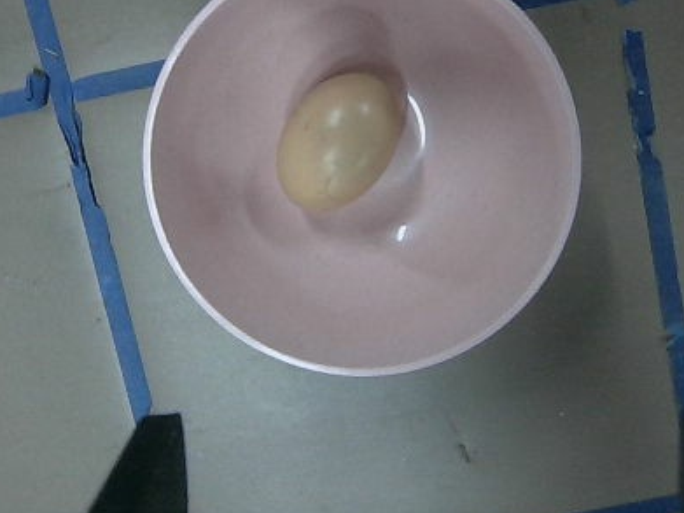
gripper opening for the egg (centimeters)	4
the egg maximum length (centimeters)	6
the egg observed depth (centimeters)	30
